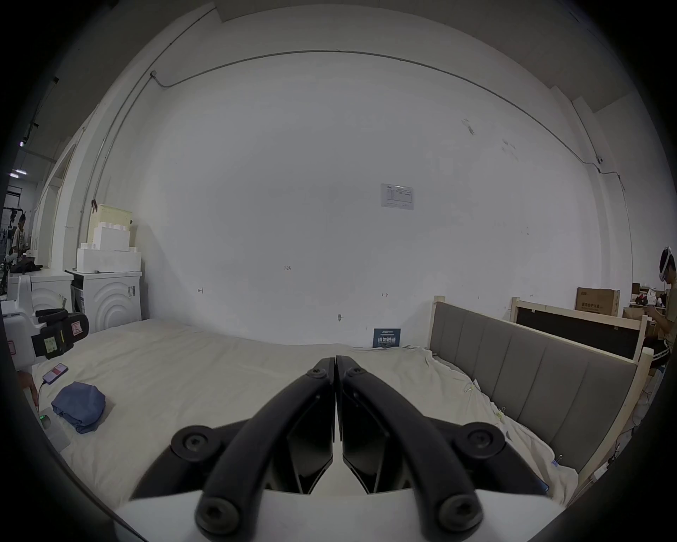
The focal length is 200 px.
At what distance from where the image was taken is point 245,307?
1197mm

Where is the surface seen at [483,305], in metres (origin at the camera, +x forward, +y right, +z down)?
(1.238, 1.081, 0.257)

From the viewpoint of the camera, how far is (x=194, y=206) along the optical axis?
1.183m

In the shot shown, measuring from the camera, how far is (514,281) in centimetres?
124.6

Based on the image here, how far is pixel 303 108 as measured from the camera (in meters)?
1.188

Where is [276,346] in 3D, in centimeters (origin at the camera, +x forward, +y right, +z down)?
(107.4, -36.1, 43.5)

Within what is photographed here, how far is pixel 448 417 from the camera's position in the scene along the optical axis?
1.522 feet

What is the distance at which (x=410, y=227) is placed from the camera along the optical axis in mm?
1221

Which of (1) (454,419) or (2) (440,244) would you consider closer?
(1) (454,419)

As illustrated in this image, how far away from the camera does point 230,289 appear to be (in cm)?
119.5

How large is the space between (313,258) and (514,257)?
1614 millimetres

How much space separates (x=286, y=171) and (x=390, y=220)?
753 millimetres

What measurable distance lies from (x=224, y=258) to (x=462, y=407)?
1.482 m

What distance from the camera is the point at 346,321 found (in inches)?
47.78

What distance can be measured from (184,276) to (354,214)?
4.218 ft

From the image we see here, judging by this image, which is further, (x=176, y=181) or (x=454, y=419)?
(x=176, y=181)

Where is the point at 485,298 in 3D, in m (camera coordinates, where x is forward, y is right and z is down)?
(1.238, 1.095, 0.204)

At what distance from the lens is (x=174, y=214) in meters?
1.179

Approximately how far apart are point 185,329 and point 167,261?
0.569m

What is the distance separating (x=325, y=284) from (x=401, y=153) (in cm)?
105.0

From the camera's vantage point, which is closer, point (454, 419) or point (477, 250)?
point (454, 419)
